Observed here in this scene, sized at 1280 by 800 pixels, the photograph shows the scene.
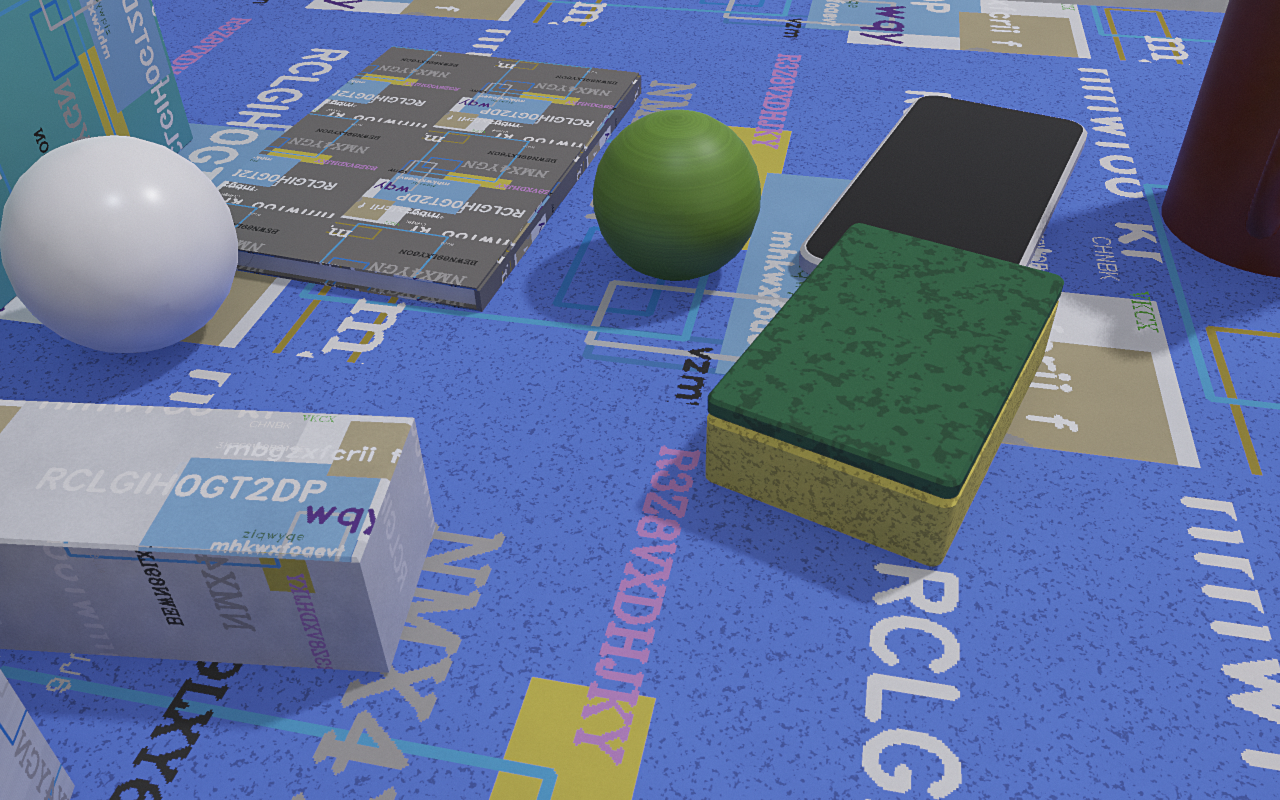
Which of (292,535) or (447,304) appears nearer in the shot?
(292,535)

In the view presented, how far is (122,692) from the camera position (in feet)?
0.82

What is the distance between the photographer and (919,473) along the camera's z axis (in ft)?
0.84

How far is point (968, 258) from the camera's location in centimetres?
32.9

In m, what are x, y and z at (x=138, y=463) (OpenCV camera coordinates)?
(-0.116, 0.015, 0.250)

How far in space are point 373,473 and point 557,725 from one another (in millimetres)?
70

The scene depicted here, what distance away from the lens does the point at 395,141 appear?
44.3 centimetres

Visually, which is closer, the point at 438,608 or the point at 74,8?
the point at 438,608

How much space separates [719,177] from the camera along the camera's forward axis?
340mm

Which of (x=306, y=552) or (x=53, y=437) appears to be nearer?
(x=306, y=552)

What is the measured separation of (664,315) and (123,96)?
0.23 meters

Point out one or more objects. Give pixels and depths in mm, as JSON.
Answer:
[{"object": "sponge", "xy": [883, 389], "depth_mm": 281}]

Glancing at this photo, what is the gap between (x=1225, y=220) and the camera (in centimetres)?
37.3

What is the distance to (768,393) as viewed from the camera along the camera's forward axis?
0.919 feet

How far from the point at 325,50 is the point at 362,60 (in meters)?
0.03

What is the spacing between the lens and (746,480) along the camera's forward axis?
28.8 centimetres

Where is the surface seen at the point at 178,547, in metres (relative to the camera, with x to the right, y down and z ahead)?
(-0.098, 0.031, 0.230)

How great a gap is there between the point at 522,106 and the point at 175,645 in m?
0.29
